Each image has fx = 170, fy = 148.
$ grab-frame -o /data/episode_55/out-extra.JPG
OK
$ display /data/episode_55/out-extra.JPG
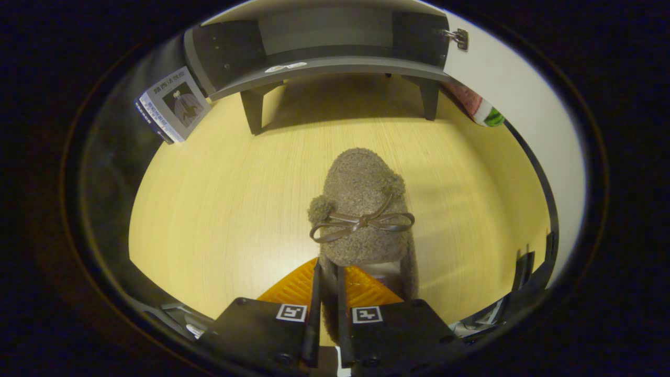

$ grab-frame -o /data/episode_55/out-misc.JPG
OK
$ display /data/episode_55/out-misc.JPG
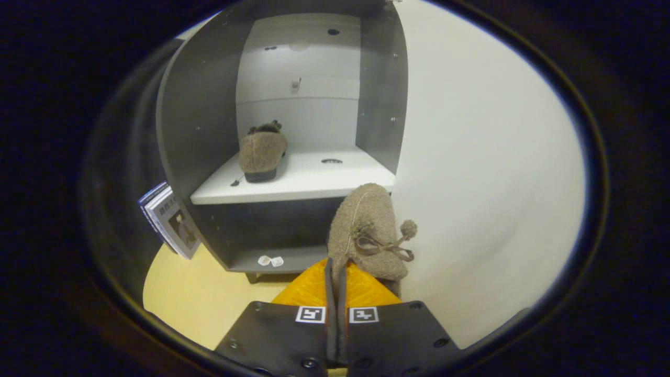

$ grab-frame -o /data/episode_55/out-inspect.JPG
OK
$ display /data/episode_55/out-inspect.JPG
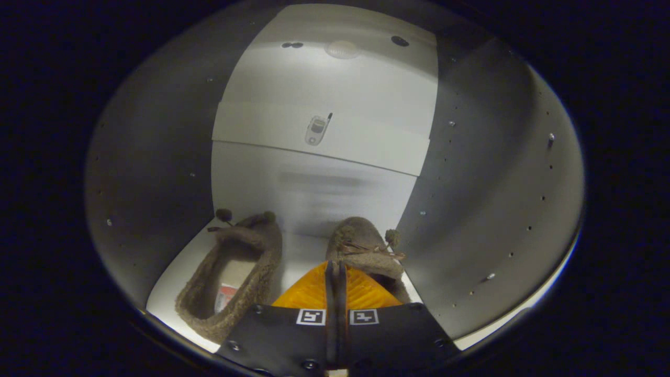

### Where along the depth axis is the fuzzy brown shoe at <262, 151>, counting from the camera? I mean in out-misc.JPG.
Around 0.218 meters.

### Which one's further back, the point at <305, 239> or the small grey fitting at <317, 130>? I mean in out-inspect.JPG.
Probably the point at <305, 239>.

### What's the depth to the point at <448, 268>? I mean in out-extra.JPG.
The depth is 0.167 meters.

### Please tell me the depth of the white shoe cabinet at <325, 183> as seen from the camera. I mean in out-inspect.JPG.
Depth: 0.252 meters.

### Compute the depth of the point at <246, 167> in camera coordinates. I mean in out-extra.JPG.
Maybe 0.236 meters.

